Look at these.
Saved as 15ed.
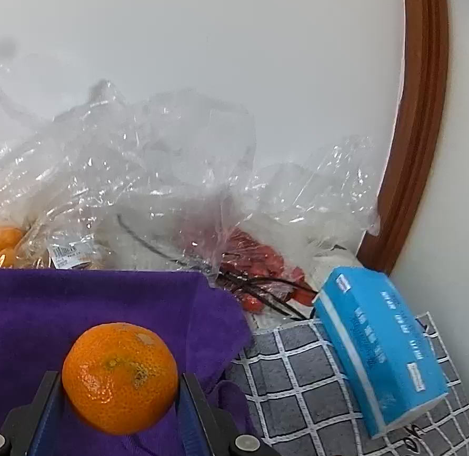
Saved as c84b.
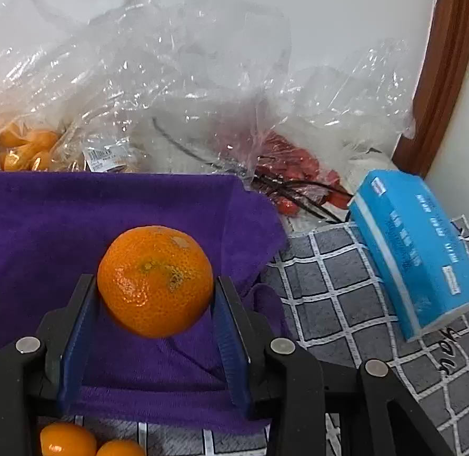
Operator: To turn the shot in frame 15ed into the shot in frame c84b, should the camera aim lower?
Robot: Yes
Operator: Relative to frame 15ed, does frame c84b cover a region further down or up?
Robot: Down
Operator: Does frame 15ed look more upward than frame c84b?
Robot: Yes
